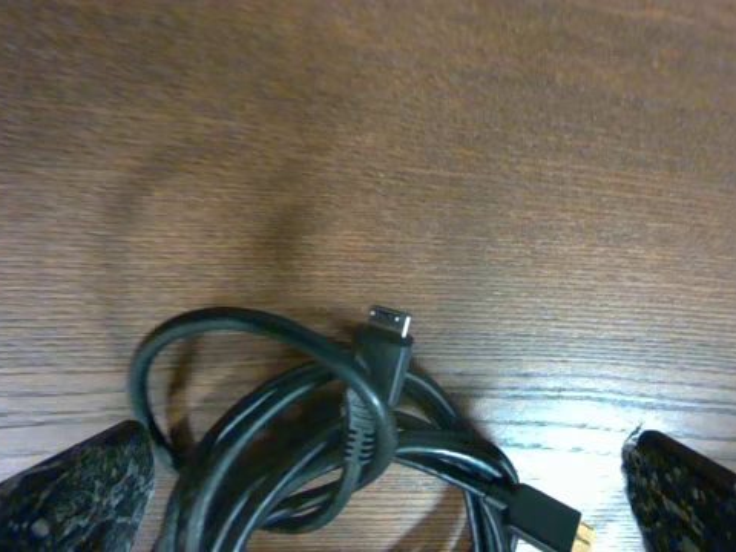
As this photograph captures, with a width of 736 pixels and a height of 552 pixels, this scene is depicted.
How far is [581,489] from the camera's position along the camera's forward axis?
192 mm

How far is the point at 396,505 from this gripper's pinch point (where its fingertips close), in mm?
104

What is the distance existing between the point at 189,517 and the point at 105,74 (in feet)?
0.44

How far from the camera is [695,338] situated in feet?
0.61

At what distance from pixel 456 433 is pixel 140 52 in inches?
6.16

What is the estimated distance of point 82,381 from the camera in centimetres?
16.8

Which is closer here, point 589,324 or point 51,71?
point 51,71

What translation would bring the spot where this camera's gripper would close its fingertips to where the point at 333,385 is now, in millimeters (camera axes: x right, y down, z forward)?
(-17, 4, 79)

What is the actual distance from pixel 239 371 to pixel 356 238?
0.06m

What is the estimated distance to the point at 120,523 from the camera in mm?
87

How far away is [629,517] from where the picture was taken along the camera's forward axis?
19.6 cm

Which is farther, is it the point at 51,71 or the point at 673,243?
the point at 673,243

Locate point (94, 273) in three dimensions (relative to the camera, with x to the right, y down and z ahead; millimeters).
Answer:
(-87, -1, 164)

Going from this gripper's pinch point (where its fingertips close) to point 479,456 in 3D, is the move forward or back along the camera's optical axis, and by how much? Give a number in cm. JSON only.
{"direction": "forward", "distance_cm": 6.1}

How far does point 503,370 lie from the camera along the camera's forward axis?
0.595 ft

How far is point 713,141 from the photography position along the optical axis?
6.98 inches

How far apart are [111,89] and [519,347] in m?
0.16

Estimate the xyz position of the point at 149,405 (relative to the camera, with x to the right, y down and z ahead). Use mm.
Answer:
(-71, 42, 167)

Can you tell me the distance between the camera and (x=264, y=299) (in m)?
0.17

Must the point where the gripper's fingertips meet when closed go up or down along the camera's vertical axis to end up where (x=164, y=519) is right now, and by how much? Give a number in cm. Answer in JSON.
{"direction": "down", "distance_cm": 4.2}

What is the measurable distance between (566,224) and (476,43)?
7.0 cm

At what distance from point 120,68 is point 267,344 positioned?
0.10 metres

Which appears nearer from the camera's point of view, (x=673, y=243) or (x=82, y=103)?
(x=82, y=103)

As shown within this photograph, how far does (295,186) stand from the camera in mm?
166

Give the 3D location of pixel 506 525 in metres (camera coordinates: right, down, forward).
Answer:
(0.044, 0.080, 0.155)
